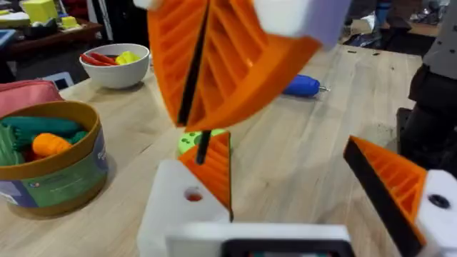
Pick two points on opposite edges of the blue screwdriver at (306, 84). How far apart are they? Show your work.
True size ≈ 4.3 cm
Edges: (306, 96), (307, 76)
Size in the image = √((307 - 306)² + (96 - 76)²) = 20 px
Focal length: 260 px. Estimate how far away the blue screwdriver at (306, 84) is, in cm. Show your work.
Depth = focal length × true size / size in the image = 260 × 4.3 / 20 = 55.9 cm
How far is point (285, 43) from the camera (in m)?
0.09
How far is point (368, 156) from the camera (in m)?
0.14
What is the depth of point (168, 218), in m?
0.10
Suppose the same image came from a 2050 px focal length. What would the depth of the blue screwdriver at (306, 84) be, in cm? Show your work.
Depth = focal length × true size / size in the image = 2050 × 4.3 / 20 = 440.8 cm
